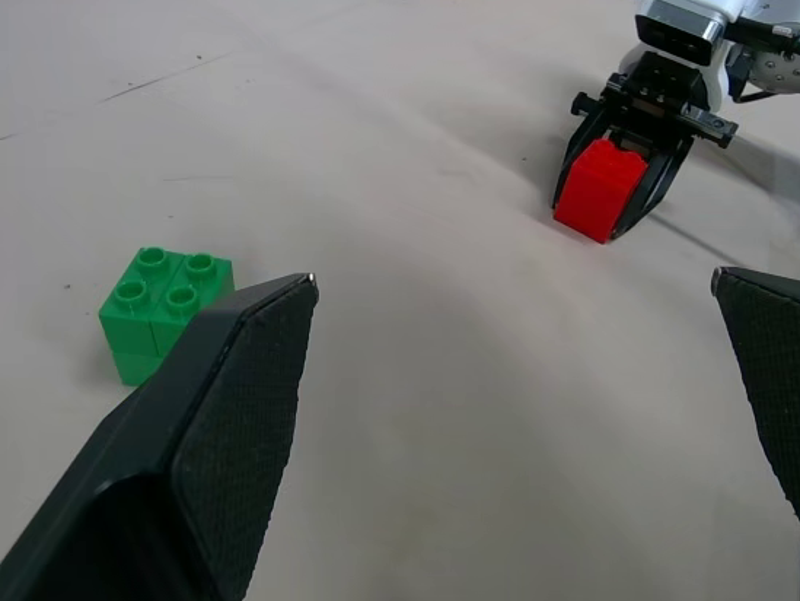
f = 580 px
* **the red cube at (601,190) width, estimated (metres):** 0.032
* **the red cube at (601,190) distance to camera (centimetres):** 29.0
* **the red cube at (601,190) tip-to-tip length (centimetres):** 4.7
